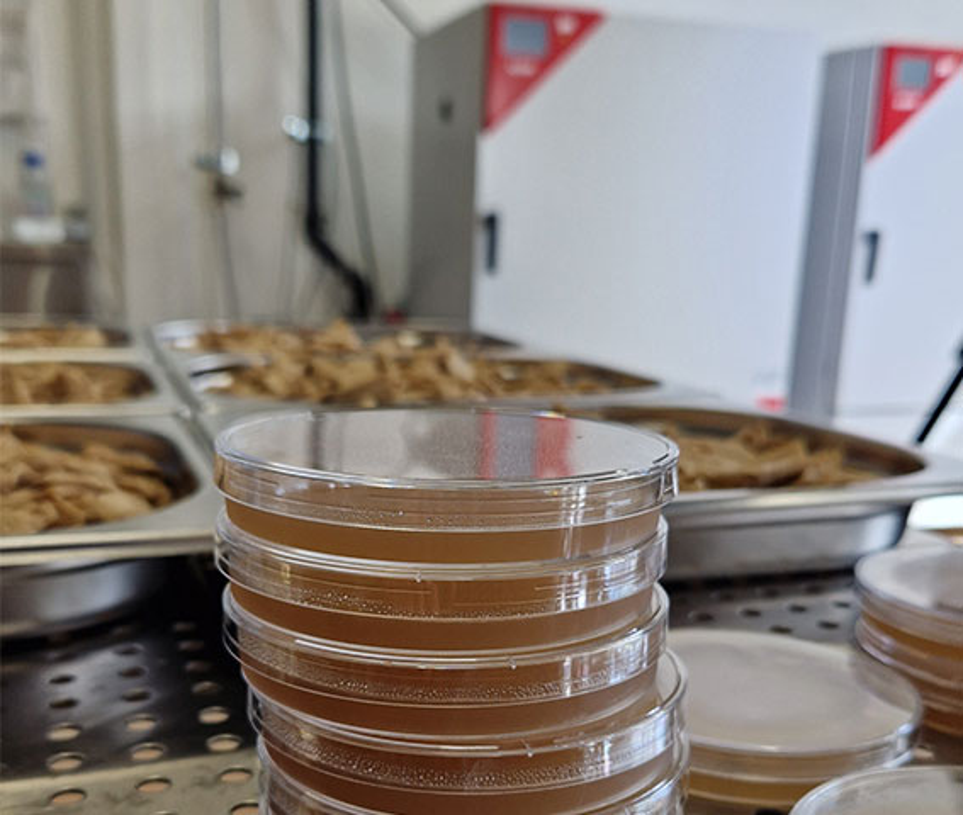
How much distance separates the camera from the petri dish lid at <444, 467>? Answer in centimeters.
approximately 30.3 centimeters

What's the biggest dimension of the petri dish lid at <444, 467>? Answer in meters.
approximately 0.094 meters

